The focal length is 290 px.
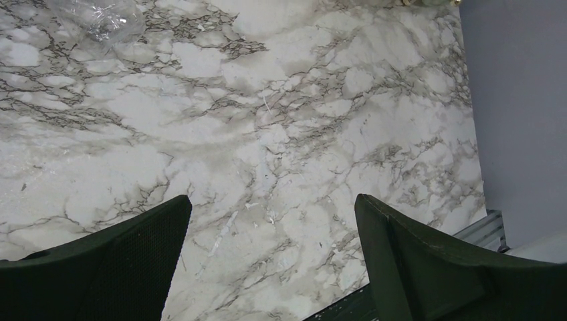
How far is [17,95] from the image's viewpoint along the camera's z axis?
253 mm

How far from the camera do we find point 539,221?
0.668 meters

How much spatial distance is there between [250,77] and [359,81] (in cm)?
20.4

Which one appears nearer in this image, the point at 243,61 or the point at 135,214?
the point at 135,214

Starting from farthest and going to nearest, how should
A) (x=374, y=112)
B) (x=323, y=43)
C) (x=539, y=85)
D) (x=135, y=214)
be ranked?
(x=539, y=85)
(x=374, y=112)
(x=323, y=43)
(x=135, y=214)

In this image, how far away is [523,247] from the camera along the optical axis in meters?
0.700

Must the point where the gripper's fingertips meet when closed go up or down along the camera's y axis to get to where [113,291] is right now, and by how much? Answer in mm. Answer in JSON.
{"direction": "down", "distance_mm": 18}

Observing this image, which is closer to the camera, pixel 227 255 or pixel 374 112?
pixel 227 255

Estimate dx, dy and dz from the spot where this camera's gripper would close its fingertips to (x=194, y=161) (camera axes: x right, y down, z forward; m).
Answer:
(-0.098, -0.022, 0.184)

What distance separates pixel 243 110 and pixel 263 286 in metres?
0.228

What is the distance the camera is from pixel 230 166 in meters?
0.357

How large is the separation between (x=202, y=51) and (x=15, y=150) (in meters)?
0.205

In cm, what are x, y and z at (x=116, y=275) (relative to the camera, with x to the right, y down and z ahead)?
(-4.9, 3.2, 8.2)

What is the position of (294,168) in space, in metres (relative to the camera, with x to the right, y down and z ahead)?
(0.012, 0.007, 0.408)

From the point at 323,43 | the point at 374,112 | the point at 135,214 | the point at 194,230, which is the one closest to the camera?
the point at 135,214

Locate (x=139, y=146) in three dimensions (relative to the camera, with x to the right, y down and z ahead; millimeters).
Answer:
(-154, -18, 303)

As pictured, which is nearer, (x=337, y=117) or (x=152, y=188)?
(x=152, y=188)

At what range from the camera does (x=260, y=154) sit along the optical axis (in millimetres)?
380

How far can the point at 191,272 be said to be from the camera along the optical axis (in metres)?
0.325

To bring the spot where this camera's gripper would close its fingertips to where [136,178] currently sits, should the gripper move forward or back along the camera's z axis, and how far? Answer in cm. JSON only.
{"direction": "forward", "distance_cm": 15.0}

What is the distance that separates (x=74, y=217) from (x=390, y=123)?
0.481 m

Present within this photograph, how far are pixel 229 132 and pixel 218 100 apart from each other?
0.134 ft

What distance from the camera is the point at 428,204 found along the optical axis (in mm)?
578

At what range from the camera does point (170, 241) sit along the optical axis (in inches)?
4.82

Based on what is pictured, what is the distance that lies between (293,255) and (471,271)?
1.170 feet

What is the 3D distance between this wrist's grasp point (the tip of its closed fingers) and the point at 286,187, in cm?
25.1

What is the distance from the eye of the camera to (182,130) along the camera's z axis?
328 mm
